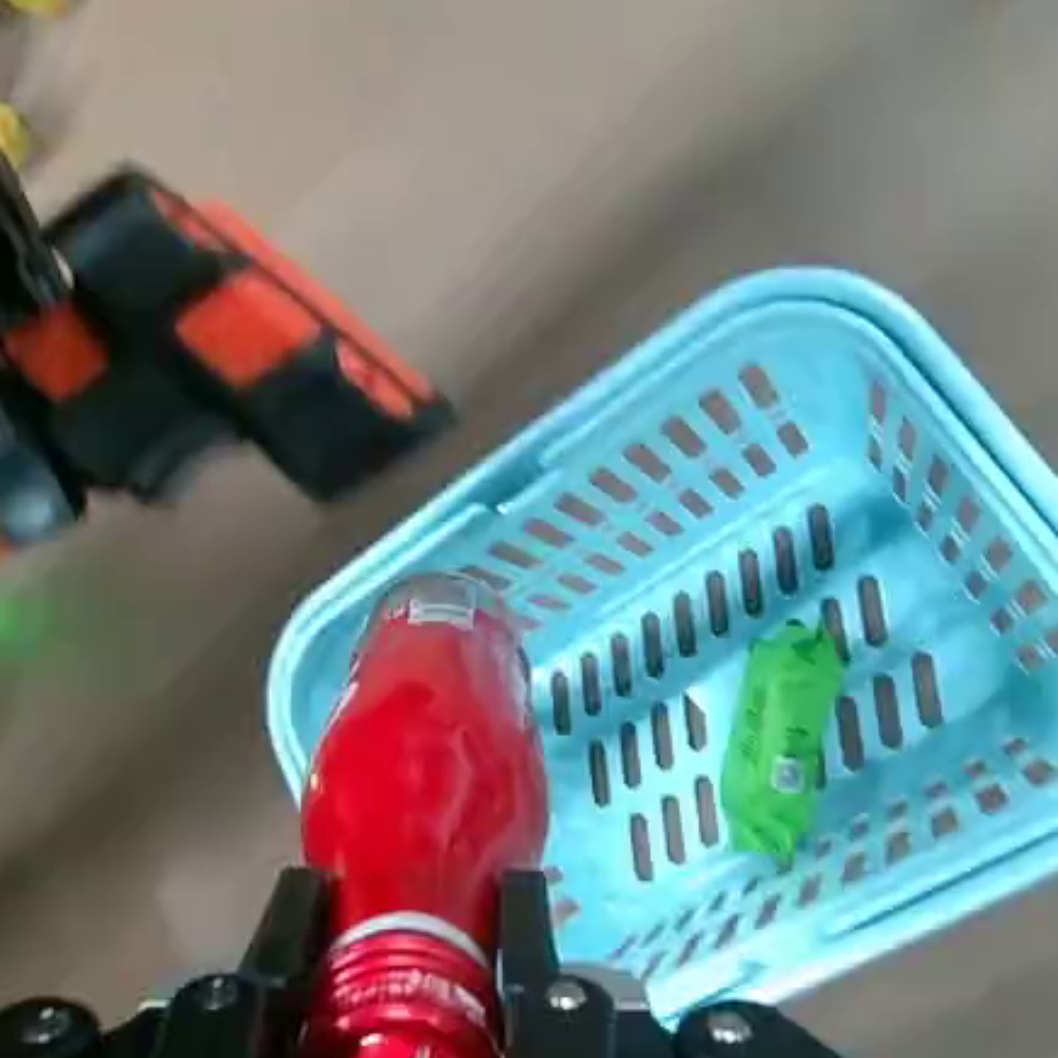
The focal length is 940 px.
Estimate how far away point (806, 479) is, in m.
0.505
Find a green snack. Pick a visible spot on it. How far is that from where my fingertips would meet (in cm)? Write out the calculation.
Where the fingertips would meet: pixel (417, 913), depth ≈ 15.6 cm
Green snack: pixel (775, 775), depth ≈ 45.6 cm
Ahead = object depth − fingertip depth = 45.6 − 15.6 = 30.0 cm
Right of the fingertips ≈ 15.7 cm
Down from the fingertips ≈ 3.8 cm
Distance = √(ahead² + right² + down²) = √(30.0² + 15.7² + 3.8²) = 34.1 cm
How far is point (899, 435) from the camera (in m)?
0.385
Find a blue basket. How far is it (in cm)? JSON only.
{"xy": [792, 457], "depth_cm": 48.7}
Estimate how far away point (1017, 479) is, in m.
0.311
